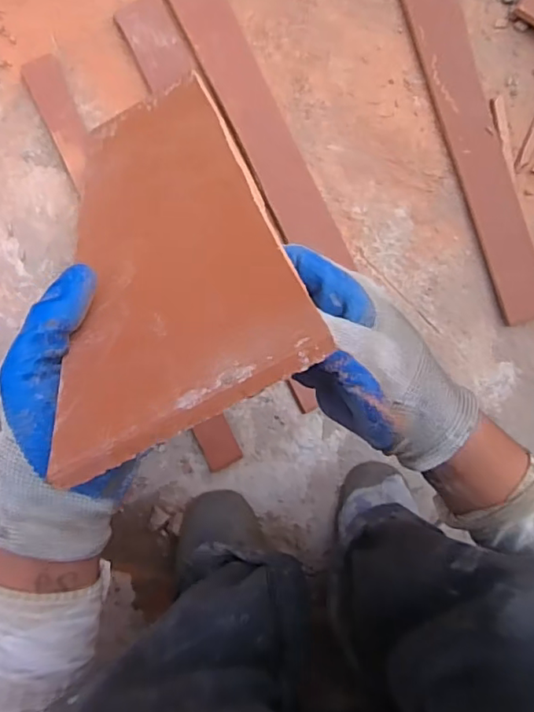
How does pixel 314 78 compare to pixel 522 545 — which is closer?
pixel 522 545

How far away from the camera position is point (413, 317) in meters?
0.659

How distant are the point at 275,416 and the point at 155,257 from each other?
0.354 meters

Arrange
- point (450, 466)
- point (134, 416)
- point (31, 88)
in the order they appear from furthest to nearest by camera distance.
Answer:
point (31, 88)
point (450, 466)
point (134, 416)

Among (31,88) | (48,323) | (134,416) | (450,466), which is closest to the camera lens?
(134,416)

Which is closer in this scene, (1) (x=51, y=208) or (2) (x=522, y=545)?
(2) (x=522, y=545)

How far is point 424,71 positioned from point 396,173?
0.117 metres

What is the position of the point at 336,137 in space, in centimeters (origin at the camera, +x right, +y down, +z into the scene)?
(8.0, -25.3, 64.4)

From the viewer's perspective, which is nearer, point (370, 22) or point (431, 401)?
point (431, 401)

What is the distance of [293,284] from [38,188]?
478mm

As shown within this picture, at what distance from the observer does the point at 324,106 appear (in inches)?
25.22

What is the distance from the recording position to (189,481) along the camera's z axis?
0.648 metres

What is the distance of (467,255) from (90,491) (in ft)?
1.727

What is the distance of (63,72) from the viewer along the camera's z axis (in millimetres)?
607

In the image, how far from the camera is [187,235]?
329mm

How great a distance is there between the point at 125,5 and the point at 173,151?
0.926 ft

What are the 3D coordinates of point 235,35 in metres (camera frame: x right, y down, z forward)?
(-0.035, -0.352, 0.604)

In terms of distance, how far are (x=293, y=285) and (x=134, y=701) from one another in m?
0.189

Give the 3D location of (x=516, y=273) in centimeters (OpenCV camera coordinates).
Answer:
(28.5, -9.4, 64.3)

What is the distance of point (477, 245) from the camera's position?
656 millimetres

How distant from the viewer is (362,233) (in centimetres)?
65.0

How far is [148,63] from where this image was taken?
61.1cm

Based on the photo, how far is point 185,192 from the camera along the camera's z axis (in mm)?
375
